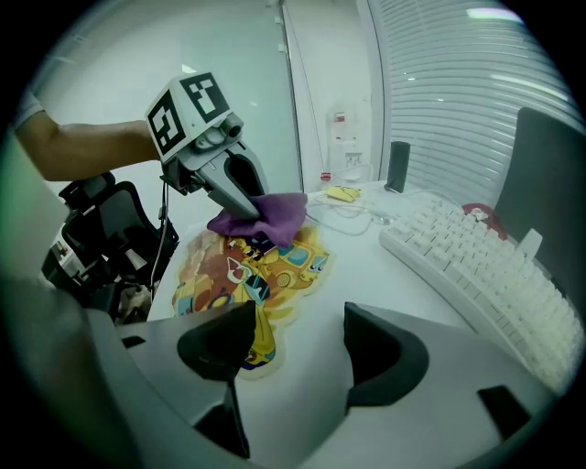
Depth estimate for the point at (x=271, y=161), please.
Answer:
The camera is 47.5 in from the point at (x=271, y=161).
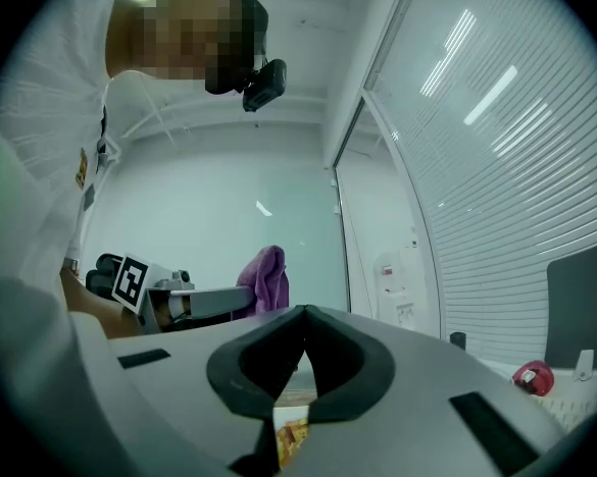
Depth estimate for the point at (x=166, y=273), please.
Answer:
The camera is 7.2 in from the point at (x=166, y=273).
